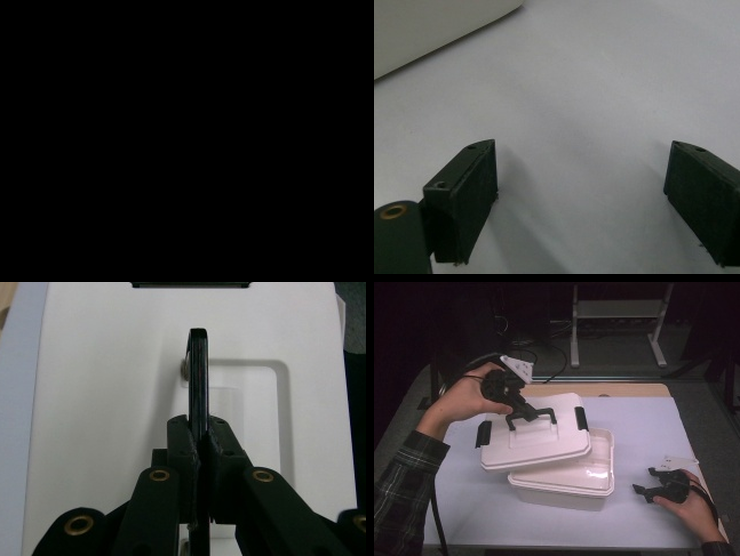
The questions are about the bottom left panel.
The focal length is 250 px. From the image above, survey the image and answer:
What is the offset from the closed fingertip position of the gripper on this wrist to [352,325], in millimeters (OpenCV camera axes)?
(770, -439, 1040)

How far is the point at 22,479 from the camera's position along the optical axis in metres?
0.316

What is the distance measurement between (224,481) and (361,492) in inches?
17.19

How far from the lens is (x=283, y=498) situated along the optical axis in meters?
0.064

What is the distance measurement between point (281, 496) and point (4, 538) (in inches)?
14.28

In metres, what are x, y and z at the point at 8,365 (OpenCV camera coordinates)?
(-0.265, -0.081, 0.365)

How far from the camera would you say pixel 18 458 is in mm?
323

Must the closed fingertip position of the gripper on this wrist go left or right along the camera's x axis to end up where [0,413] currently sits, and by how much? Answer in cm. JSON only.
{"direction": "left", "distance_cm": 26.6}

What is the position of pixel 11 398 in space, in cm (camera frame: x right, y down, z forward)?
(-24.9, -2.9, 35.0)

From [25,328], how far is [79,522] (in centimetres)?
43.0

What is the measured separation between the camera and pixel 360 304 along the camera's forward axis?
1181 millimetres

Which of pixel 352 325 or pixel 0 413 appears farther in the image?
pixel 352 325

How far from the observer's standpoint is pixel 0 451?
1.065 ft

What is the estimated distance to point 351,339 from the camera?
113.6 cm

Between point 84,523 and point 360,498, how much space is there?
47.3 cm

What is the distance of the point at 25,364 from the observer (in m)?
0.366

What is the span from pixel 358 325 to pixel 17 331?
134.7cm

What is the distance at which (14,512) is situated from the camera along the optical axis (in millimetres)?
305

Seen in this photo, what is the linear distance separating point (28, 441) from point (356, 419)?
20.61 inches

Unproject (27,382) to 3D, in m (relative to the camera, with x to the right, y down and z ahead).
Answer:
(-0.232, -0.053, 0.358)

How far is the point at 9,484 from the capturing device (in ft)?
1.027
